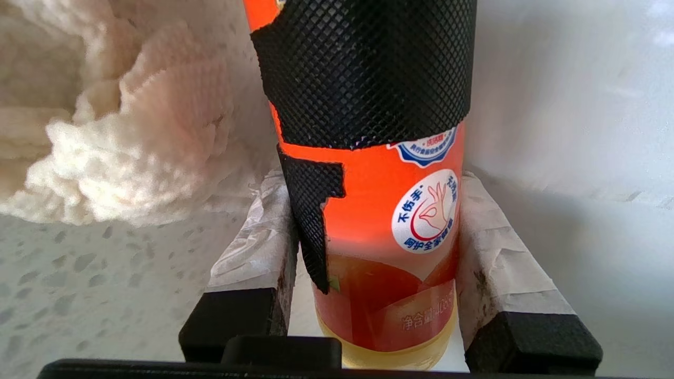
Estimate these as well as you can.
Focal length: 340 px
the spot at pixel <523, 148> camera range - 11.6 centimetres
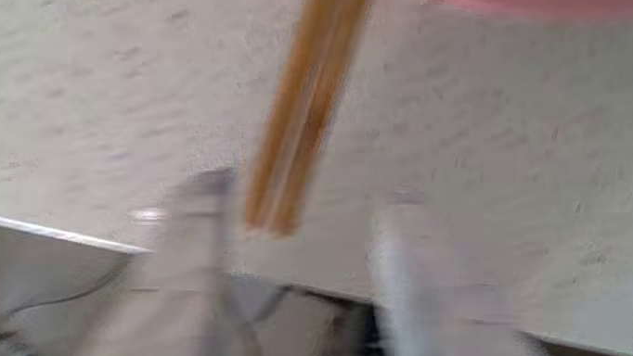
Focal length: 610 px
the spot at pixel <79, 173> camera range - 20.1 centimetres
